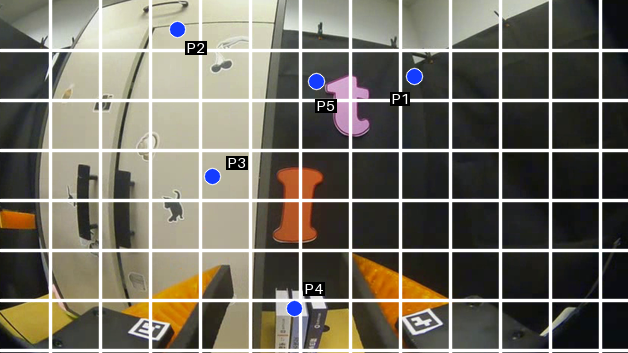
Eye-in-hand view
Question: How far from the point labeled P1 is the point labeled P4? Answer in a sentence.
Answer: It's about 120.5cm.

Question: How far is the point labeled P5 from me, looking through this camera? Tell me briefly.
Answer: Somewhere near 98.4cm.

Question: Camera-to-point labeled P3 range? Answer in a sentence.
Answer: It's roughly 35.7cm from the lens.

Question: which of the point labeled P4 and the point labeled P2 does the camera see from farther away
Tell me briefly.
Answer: The point labeled P4, I'd say.

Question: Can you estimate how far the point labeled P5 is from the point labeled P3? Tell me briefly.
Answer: Around 80.5cm, point to point.

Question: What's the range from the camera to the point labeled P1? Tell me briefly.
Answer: About 105.0cm from the camera.

